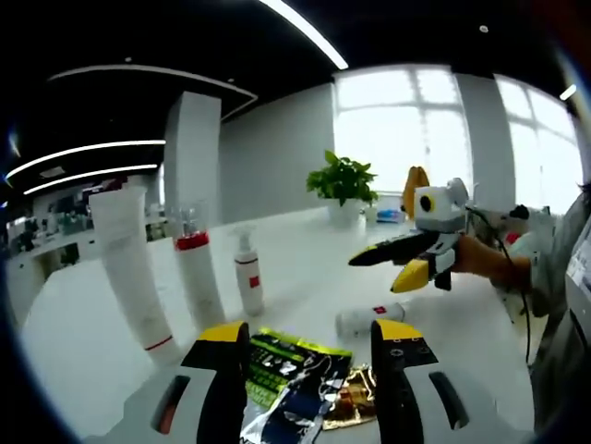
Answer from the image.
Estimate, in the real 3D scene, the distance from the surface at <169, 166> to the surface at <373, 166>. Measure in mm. Roughly 2929 mm.
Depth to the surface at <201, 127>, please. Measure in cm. Roughly 234.4 cm.
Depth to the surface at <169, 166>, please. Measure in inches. Roughly 91.0 in.
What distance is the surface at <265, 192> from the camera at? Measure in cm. Roughly 321.0 cm.
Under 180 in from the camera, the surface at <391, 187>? Yep.
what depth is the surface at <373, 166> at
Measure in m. Roughly 2.294 m.
